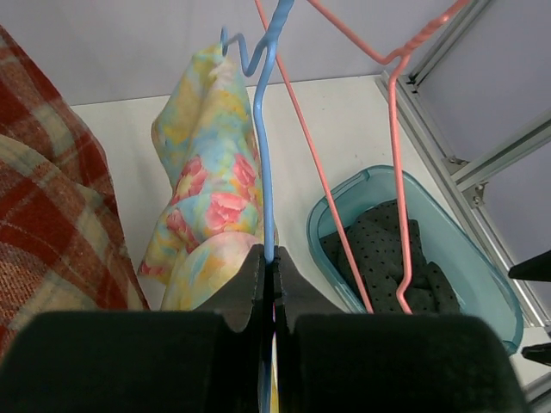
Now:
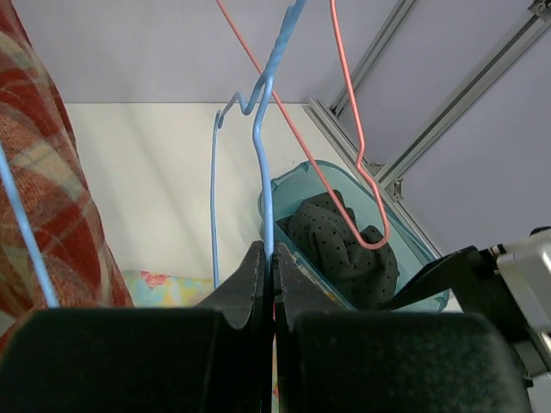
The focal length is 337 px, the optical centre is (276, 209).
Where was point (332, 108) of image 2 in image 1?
[412, 76]
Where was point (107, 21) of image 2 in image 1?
[146, 19]
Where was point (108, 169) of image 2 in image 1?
[157, 178]
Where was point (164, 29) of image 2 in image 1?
[210, 19]
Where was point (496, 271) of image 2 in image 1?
moved
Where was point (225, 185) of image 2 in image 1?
[277, 191]
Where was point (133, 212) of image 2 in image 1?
hidden
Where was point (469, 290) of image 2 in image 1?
moved
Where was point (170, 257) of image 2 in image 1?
hidden
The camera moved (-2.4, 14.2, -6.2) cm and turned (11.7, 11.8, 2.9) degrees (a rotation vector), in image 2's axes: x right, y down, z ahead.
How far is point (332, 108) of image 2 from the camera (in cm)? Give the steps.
Match in image 1: (412, 76)
Lens distortion: small
Corrected for the turn = (412, 76) rotated by (-11.7, -11.8, -2.9) degrees = (327, 151)
Disparity in y = 151 − 108 = 43 px
Pixels from centre = 151 − 209 = -58 px
Depth = (focal length × move down − pixels from centre × move ahead) ÷ disparity = (337 × 14.2 − (-58) × (-6.2)) ÷ 43 = (4785.4 − 359.6) ÷ 43 = 4425.8 ÷ 43 = 102.9 cm
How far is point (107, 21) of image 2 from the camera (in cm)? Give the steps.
Match in image 1: (146, 19)
Lens distortion: small
Corrected for the turn = (146, 19) rotated by (-11.7, -11.8, -2.9) degrees = (66, 95)
Disparity in y = 95 − 21 = 74 px
Pixels from centre = 95 − 209 = -114 px
Depth = (focal length × move down − pixels from centre × move ahead) ÷ disparity = (337 × 14.2 − (-114) × (-6.2)) ÷ 74 = (4785.4 − 706.8) ÷ 74 = 4078.6 ÷ 74 = 55.1 cm
